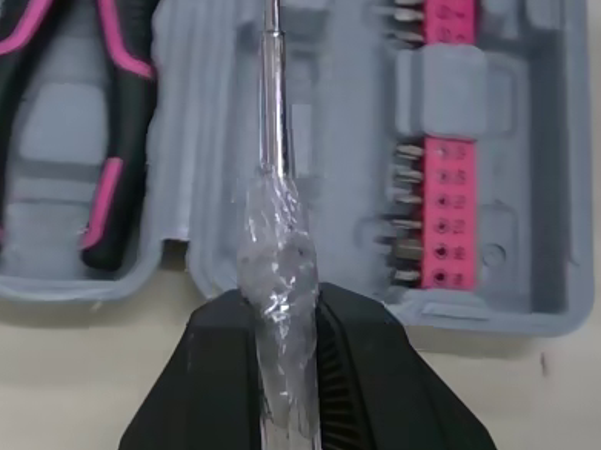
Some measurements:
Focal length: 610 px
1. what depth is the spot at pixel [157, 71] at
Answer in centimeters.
18.6 centimeters.
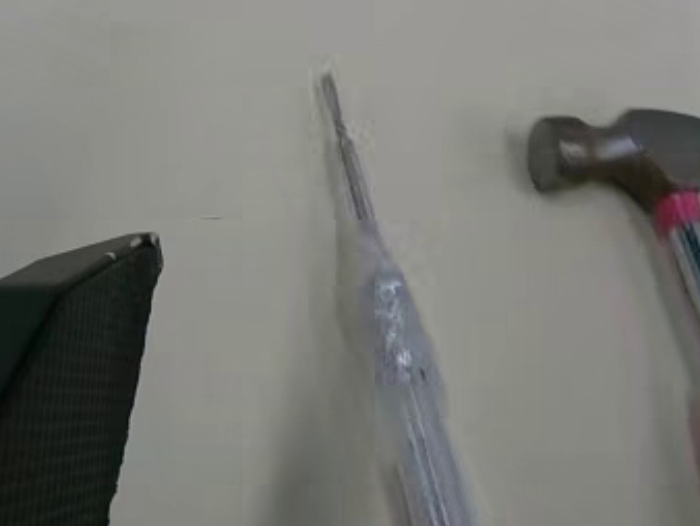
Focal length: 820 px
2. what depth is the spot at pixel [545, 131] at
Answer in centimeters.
20.5 centimeters.
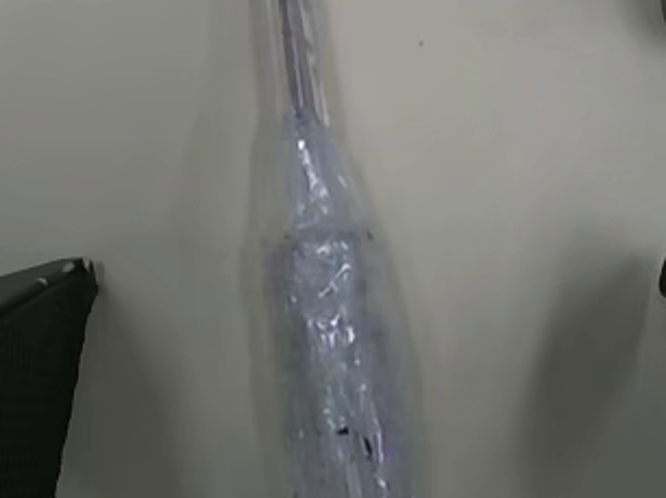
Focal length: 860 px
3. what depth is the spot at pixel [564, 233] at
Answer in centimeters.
11.0 centimeters.
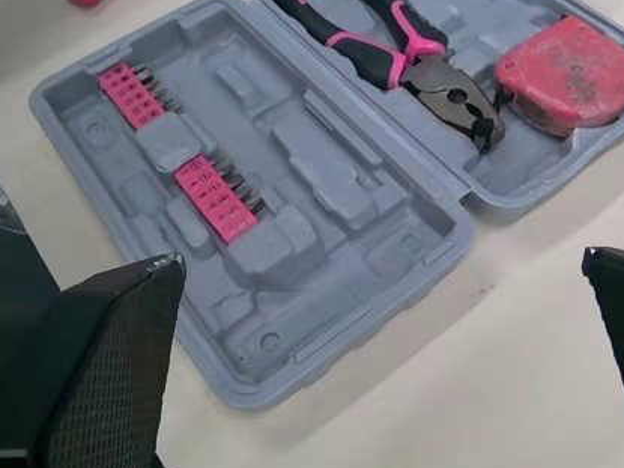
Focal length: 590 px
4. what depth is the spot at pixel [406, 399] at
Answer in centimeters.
22.5 centimeters.
